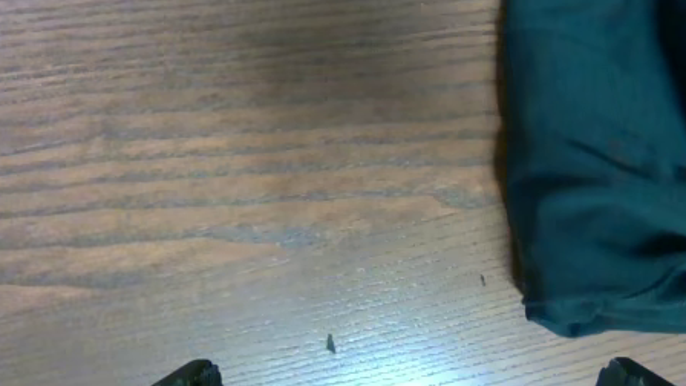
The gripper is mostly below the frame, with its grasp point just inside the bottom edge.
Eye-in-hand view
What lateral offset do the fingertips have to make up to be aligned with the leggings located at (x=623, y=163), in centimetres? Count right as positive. 10.8
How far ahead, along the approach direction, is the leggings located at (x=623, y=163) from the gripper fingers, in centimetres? 16.7
